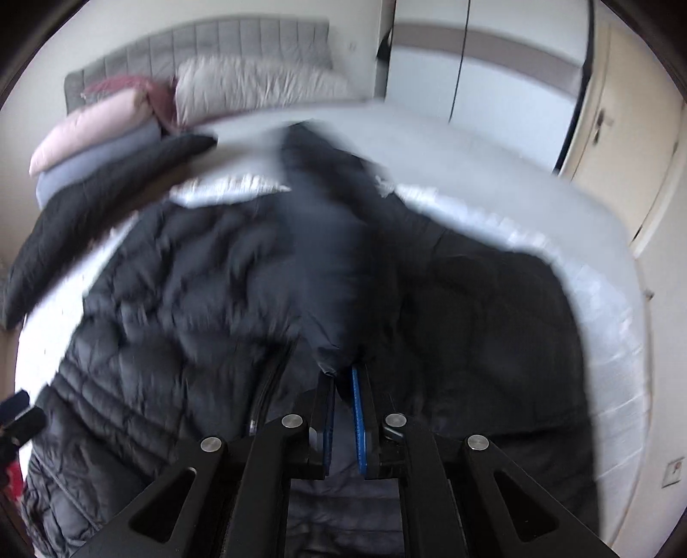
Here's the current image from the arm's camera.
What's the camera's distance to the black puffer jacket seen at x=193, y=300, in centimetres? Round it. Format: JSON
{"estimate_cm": 21}
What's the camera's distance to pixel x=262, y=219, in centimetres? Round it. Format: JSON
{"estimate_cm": 26}
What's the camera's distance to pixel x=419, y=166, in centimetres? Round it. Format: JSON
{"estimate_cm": 52}
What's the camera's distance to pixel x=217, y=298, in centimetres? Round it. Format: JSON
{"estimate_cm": 21}
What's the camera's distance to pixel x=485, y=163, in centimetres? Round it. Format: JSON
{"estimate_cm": 59}
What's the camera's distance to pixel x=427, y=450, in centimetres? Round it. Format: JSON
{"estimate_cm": 6}
